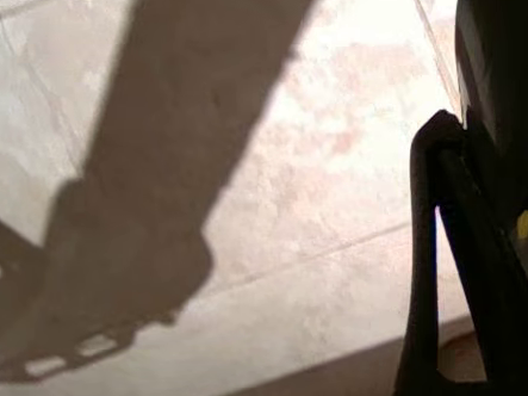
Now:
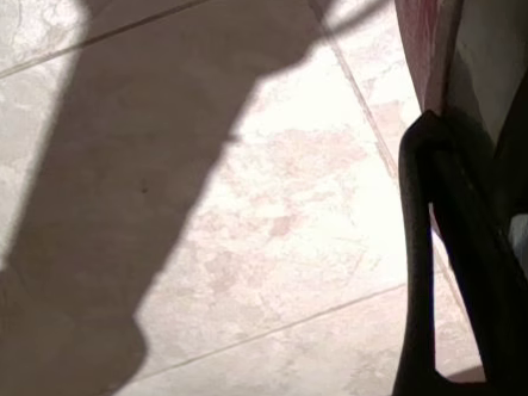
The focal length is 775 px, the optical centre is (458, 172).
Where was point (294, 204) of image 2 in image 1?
[356, 120]
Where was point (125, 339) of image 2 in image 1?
[193, 253]
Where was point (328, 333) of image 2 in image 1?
[383, 255]
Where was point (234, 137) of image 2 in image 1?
[293, 53]
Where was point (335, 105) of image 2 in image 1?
[397, 20]
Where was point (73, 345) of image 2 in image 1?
[146, 256]
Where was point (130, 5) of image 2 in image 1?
out of view
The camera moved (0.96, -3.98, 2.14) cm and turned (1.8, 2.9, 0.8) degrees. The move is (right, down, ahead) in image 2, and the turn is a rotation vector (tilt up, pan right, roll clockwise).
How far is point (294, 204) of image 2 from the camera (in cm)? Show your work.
Match in image 1: (356, 120)
Lens distortion: small
Corrected for the turn = (356, 120) rotated by (-1.8, -2.9, -0.8) degrees = (315, 146)
Disparity in y = 146 - 204 = -58 px
Pixels from centre = 146 - 172 = -26 px
Depth = (focal length * move down - pixels from centre * move ahead) / disparity = (775 * (-3.98) - (-26) * 2.14) / (-58) = (-3084.5 - (-55.64)) / (-58) = -3028.86 / (-58) = 52.2 cm
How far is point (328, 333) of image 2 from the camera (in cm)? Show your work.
Match in image 1: (383, 255)
Lens distortion: small
Corrected for the turn = (383, 255) rotated by (-1.8, -2.9, -0.8) degrees = (344, 282)
Disparity in y = 282 - 333 = -51 px
Pixels from centre = 282 - 172 = 110 px
Depth = (focal length * move down - pixels from centre * move ahead) / disparity = (775 * (-3.98) - 110 * 2.14) / (-51) = (-3084.5 - 235.4) / (-51) = -3319.9 / (-51) = 65.1 cm
